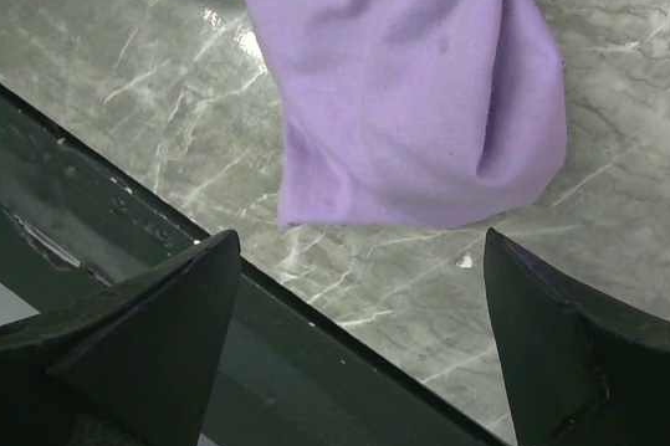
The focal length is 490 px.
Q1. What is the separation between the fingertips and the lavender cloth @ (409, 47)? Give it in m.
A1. 0.069 m

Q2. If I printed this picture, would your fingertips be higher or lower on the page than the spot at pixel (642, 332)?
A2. higher

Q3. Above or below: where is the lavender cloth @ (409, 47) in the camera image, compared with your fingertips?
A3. above

